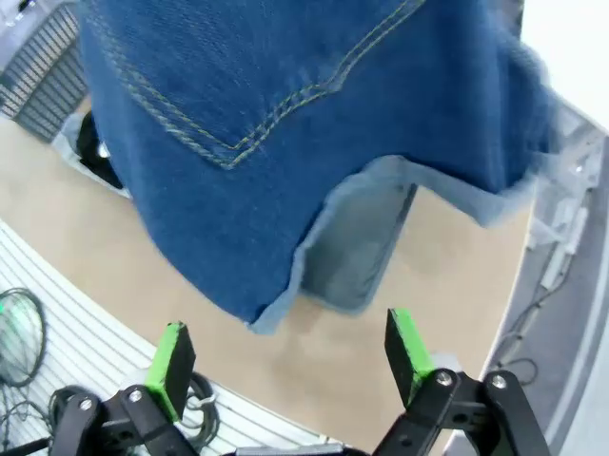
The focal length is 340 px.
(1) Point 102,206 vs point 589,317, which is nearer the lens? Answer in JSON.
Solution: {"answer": "point 102,206"}
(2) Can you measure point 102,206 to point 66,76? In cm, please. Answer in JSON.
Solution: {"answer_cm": 28.9}
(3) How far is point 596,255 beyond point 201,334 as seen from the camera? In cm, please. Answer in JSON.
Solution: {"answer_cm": 81.7}
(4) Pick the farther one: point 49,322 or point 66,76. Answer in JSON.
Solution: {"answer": "point 49,322"}
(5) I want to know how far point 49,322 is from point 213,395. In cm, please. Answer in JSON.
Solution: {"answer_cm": 47.2}
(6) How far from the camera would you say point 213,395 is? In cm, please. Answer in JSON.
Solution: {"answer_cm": 44.3}
